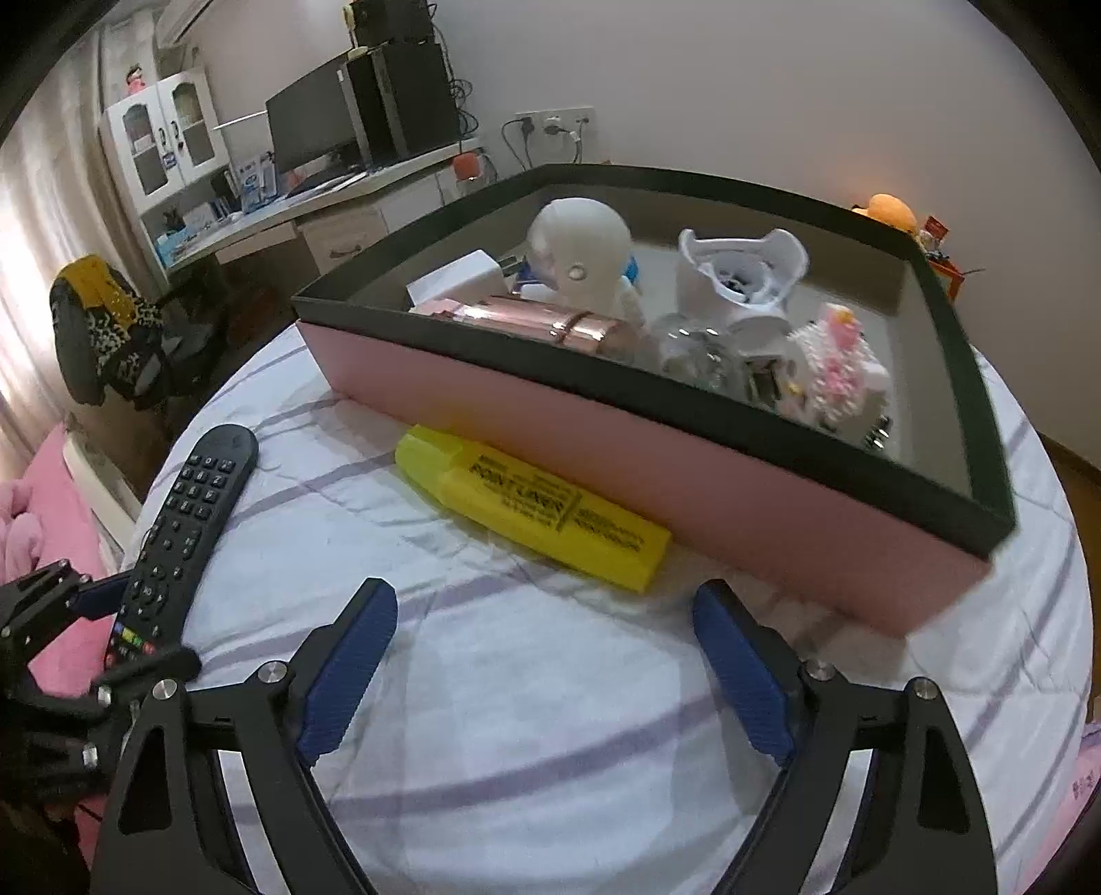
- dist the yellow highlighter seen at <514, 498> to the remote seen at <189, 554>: 0.142 m
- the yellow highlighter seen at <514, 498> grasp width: 0.024 m
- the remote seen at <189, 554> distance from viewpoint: 0.130 m
